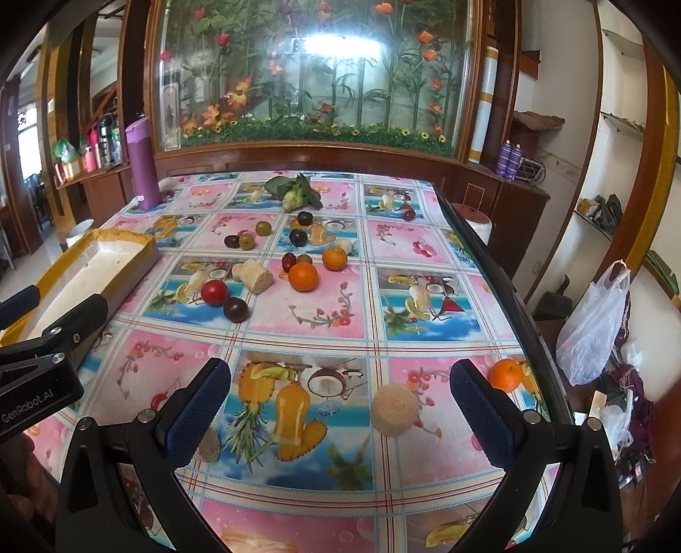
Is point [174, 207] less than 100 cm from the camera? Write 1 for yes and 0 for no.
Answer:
1
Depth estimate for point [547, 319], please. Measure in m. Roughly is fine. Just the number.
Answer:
1.02
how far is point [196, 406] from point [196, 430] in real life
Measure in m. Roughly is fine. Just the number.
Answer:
0.01
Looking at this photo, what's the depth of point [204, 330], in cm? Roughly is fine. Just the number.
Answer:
25
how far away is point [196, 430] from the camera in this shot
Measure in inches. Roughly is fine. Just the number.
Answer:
3
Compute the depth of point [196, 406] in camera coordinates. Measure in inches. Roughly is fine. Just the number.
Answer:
3
